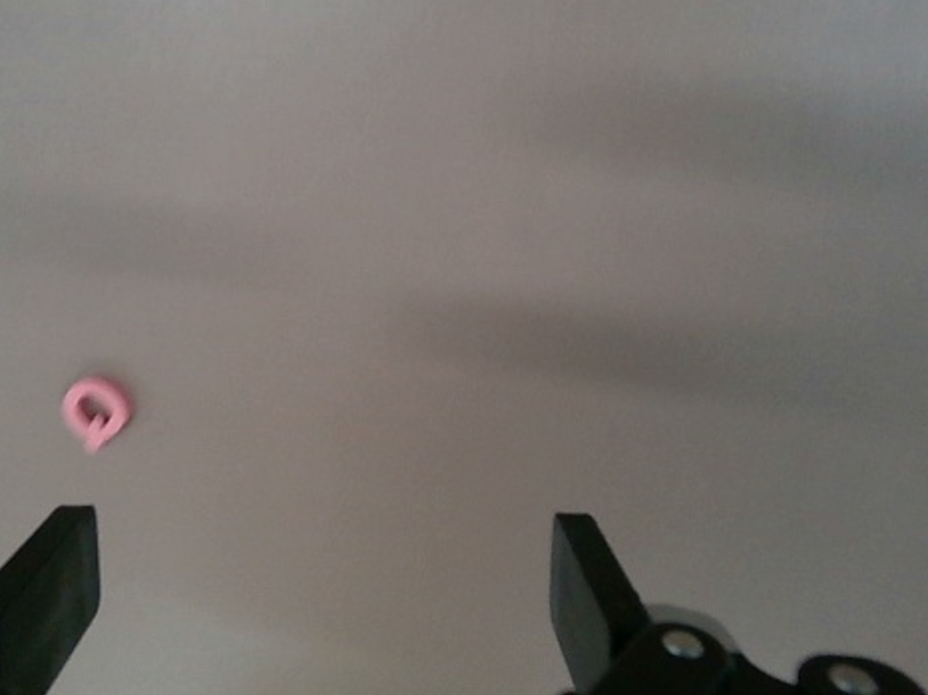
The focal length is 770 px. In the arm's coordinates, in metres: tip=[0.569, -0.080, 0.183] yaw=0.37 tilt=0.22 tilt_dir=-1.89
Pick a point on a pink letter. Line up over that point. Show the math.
Pink letter: at (98, 413)
Going straight down, the gripper lands at: (412, 286)
Gap right in the picture ≈ -0.161 m
Gap up in the picture ≈ -0.072 m
Picture right, in the arm's axes = (cos(yaw), sin(yaw)) = (cos(0.37), sin(0.37)) = (0.932, 0.362)
Picture up, in the arm's axes = (-sin(yaw), cos(yaw)) = (-0.362, 0.932)
Move = gap right × picture right + gap up × picture up = -0.161 × (0.932, 0.362) + (-0.072) × (-0.362, 0.932) = (-0.124, -0.125) m
New position = tip + move = (0.569, -0.080) + (-0.124, -0.125) = (0.445, -0.205) m
Distance to move = √((-0.124)² + (-0.125)²) = 0.176 m
Already lined up (within 0.02 m)? 0.176 ≥ 0.02, so no
